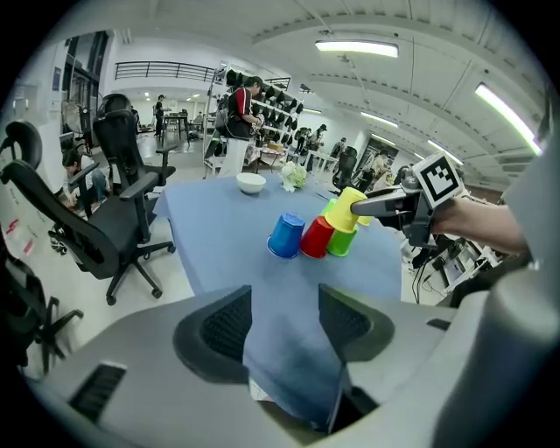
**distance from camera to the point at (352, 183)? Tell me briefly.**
About 2554mm from the camera.

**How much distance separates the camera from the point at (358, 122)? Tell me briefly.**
Roughly 3902mm from the viewpoint.

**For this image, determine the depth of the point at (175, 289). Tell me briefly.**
712mm or so.

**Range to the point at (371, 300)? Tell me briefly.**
Roughly 56mm.

